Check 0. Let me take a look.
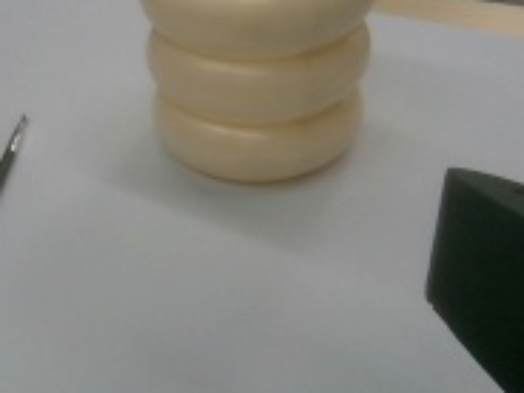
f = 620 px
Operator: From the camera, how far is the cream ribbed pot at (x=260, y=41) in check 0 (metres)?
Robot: 0.245 m
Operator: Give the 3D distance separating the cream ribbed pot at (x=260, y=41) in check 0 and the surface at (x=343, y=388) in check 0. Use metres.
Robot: 0.130 m
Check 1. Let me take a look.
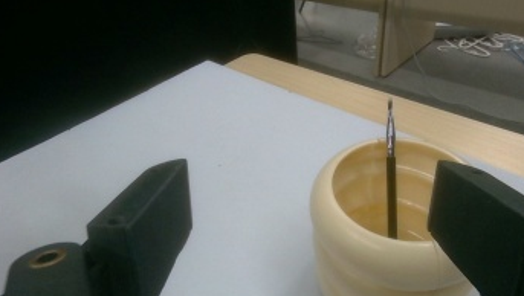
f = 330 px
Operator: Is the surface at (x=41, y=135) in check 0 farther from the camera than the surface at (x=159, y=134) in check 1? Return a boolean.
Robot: false
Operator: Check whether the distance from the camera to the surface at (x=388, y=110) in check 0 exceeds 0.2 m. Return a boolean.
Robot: true
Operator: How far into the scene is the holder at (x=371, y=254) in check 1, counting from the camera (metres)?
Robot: 0.159 m
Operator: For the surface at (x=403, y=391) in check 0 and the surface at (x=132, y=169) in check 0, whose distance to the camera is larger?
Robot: the surface at (x=132, y=169) in check 0
